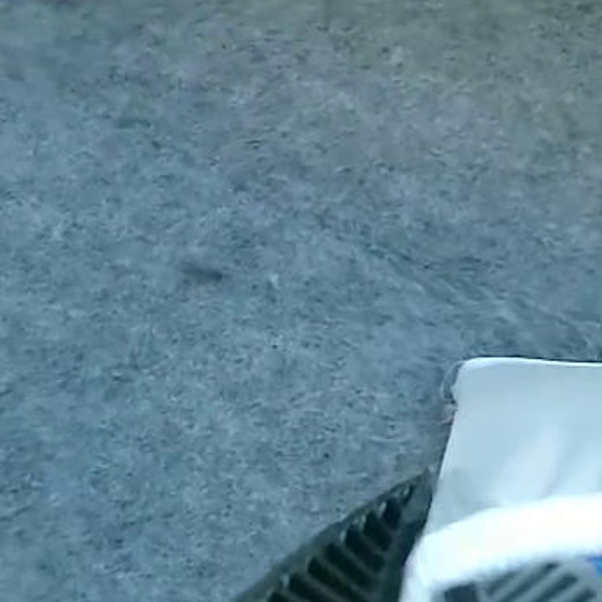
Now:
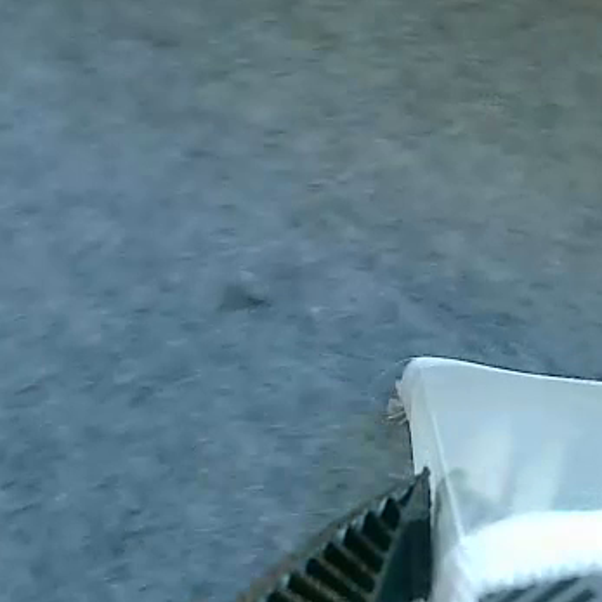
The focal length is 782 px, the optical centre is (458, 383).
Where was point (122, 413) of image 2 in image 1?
[99, 406]
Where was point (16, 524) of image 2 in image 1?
[16, 527]
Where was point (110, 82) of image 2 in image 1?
[25, 50]
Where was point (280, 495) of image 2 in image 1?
[265, 469]
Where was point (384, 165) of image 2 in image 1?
[324, 111]
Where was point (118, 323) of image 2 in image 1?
[79, 314]
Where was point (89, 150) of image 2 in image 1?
[16, 130]
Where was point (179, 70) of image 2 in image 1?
[95, 27]
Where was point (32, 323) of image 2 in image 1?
out of view
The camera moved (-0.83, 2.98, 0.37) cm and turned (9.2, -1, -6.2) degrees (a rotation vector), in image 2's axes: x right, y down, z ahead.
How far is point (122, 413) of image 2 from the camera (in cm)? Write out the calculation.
Same point in image 1: (99, 406)
Lens distortion: small
With the camera's turn undone = (99, 406) rotated by (-9.2, 1, 6.2) degrees = (103, 494)
Shift in y = 494 - 413 = 81 px
Pixels from centre = 494 - 383 = 111 px
Depth = (focal length * move down - pixels from centre * move ahead) / shift = (782 * 2.98 - 111 * 0.37) / 81 = (2330.36 - 41.07) / 81 = 2289.29 / 81 = 28.3 cm
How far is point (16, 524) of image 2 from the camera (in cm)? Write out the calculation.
Same point in image 1: (16, 527)
Lens distortion: small
With the camera's turn undone = (16, 527) rotated by (-9.2, 1, 6.2) degrees = (-3, 609)
Shift in y = 609 - 524 = 85 px
Pixels from centre = 609 - 383 = 226 px
Depth = (focal length * move down - pixels from centre * move ahead) / shift = (782 * 2.98 - 226 * 0.37) / 85 = (2330.36 - 83.62) / 85 = 2246.74 / 85 = 26.4 cm
